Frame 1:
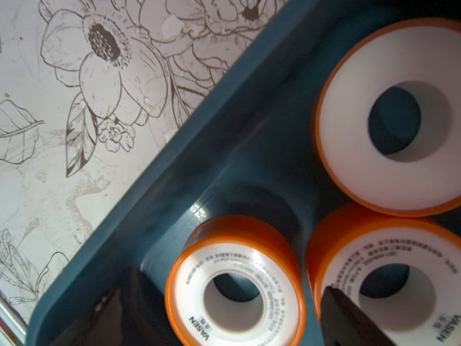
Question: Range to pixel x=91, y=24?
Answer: 14.1 centimeters

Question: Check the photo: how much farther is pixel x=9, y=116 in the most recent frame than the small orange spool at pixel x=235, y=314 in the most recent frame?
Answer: 2.2 centimeters

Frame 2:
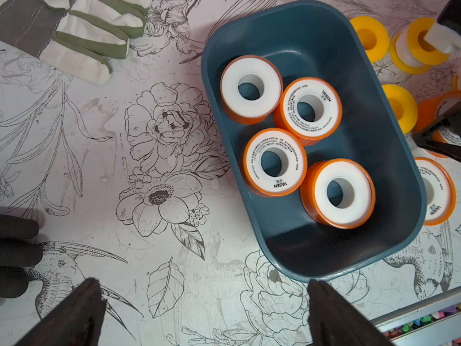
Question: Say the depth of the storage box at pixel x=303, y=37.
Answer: 29.3 centimeters

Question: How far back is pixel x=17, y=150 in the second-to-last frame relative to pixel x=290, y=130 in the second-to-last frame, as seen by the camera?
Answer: 3.2 centimeters

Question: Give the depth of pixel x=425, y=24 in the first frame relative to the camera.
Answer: 9.6 centimeters

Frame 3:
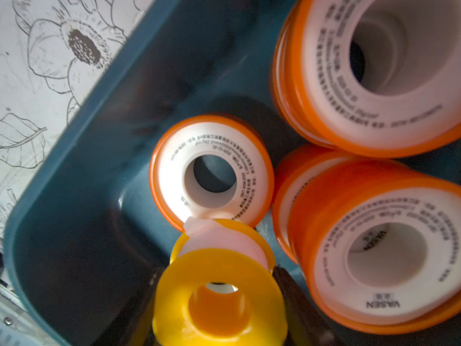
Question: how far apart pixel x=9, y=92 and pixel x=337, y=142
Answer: 21.0 centimeters

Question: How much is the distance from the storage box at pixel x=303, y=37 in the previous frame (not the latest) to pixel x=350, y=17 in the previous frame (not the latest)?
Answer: 9.6 centimeters

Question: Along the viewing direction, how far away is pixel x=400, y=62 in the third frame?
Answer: 8.4 centimeters

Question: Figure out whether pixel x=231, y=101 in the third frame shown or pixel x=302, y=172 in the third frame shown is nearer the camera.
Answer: pixel x=302, y=172 in the third frame shown

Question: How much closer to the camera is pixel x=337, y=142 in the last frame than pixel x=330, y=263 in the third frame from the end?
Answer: 4.0 centimeters

